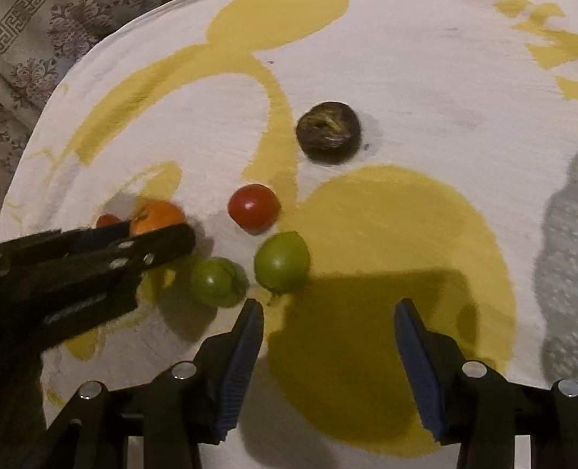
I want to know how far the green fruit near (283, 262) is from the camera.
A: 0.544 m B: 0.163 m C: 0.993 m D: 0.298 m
B
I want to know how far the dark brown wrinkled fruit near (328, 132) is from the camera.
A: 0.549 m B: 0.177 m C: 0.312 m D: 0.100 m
B
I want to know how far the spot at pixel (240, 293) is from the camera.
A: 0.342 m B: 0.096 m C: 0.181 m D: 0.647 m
C
